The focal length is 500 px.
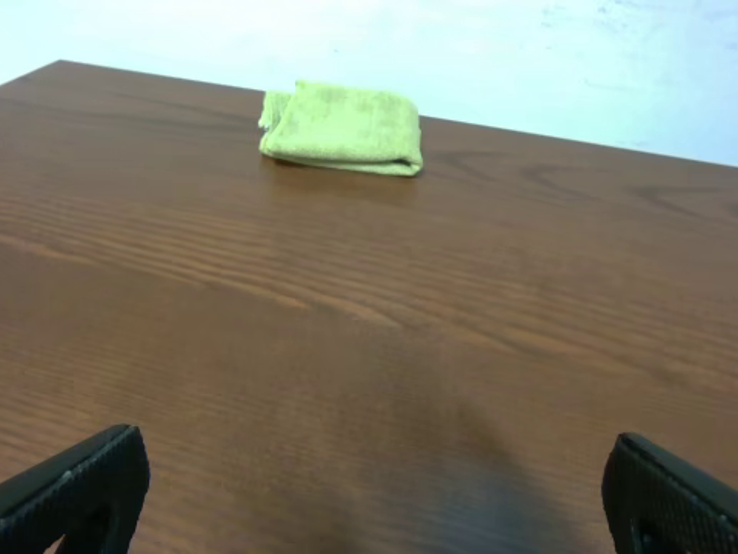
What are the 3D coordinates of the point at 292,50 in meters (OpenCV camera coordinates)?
(-0.092, -0.275, 0.604)

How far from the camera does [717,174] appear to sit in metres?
0.538

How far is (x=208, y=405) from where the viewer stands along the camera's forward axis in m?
0.272

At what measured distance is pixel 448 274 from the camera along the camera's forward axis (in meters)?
0.371

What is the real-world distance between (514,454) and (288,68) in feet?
1.745

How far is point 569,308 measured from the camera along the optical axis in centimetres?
35.2

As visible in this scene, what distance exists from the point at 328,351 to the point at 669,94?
50.0 cm

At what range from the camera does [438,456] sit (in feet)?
0.844

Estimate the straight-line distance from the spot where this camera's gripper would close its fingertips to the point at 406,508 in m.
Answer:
0.161

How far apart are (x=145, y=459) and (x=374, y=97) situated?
47.8 cm

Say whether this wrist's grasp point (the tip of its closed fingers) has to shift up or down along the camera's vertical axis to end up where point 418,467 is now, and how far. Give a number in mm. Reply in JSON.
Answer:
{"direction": "down", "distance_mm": 62}

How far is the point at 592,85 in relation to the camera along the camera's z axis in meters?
0.561

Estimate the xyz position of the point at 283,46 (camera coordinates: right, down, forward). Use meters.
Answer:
(-0.104, -0.279, 0.605)

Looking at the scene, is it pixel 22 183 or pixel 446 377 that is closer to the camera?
pixel 446 377

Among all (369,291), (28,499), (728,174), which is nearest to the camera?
(28,499)

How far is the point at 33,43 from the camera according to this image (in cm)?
67.2

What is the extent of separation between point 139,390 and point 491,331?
0.216 meters

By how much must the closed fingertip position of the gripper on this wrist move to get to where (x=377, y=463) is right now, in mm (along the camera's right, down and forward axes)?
(5, 61, 157)

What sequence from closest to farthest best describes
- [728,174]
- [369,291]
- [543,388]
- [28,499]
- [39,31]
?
[28,499] → [543,388] → [369,291] → [728,174] → [39,31]

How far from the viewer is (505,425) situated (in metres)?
0.275

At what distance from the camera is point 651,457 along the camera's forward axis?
8.1 cm

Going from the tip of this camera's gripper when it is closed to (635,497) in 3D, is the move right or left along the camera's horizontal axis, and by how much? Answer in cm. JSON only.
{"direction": "right", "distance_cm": 4.6}

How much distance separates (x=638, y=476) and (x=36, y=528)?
92 mm

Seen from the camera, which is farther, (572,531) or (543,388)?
(543,388)

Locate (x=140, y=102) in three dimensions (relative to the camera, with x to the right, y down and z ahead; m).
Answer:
(-0.263, -0.201, 0.572)

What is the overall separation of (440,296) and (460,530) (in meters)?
0.161
